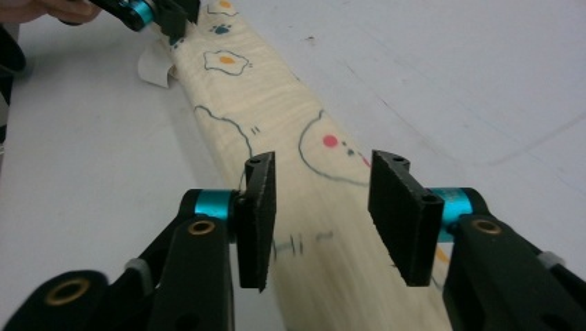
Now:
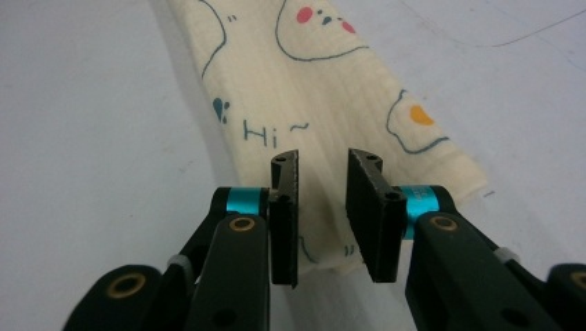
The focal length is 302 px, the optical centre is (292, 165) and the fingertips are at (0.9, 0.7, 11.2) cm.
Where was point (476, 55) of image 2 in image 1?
[474, 175]
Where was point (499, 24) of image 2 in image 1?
[492, 140]
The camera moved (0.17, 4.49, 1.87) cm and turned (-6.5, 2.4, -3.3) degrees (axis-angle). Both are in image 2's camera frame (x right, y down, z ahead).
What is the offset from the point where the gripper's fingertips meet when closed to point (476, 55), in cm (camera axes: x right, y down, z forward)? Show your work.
Same point in image 1: (474, 175)
Lens distortion: small
With the camera's turn undone = (474, 175) rotated by (6.5, -2.4, 3.3) degrees = (457, 151)
Shift in y = 151 - 55 = 96 px
Pixels from centre = 151 - 165 = -14 px
Depth = (focal length * move down - pixels from centre * move ahead) / shift = (302 * 4.49 - (-14) * 1.87) / 96 = (1355.98 - (-26.18)) / 96 = 1382.16 / 96 = 14.4 cm
Right of the camera = (x - centre x) * depth / focal length = (476 - 292) * 14.4 / 302 = 8.8 cm
Down from the camera = (y - centre y) * depth / focal length = (55 - 165) * 14.4 / 302 = -5.2 cm
From the fingertips = (right, down, depth) - fingertips = (8.8, -5.2, 14.4) - (0.9, 0.7, 11.2) = (7.9, -5.9, 3.2) cm
Between the fingers? no
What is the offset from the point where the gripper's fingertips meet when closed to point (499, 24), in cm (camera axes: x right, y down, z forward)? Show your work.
Same point in image 1: (492, 140)
Lens distortion: small
With the camera's turn undone = (492, 140) rotated by (6.5, -2.4, 3.3) degrees = (479, 117)
Shift in y = 117 - 24 = 93 px
Pixels from centre = 117 - 165 = -48 px
Depth = (focal length * move down - pixels from centre * move ahead) / shift = (302 * 4.49 - (-48) * 1.87) / 93 = (1355.98 - (-89.76)) / 93 = 1445.74 / 93 = 15.5 cm
Right of the camera ~ 10.7 cm
Down from the camera ~ -7.4 cm
From the fingertips = (right, down, depth) - fingertips = (10.7, -7.4, 15.5) - (0.9, 0.7, 11.2) = (9.8, -8.1, 4.3) cm
Between the fingers? no
